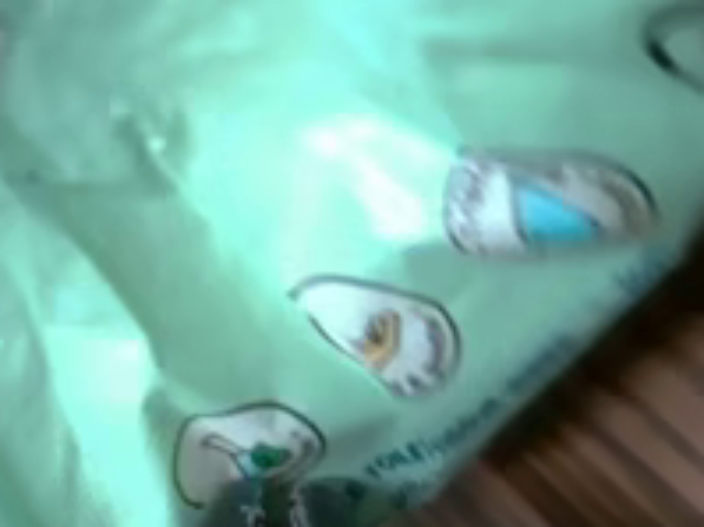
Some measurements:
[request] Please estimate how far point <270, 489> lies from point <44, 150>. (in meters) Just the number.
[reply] 0.032
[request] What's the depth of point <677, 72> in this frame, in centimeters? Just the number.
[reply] 8.2
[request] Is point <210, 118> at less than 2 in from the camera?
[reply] no
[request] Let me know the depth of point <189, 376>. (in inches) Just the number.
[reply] 3.4
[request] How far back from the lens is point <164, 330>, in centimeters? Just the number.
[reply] 8.7
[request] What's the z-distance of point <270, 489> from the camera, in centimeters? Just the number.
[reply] 8.7
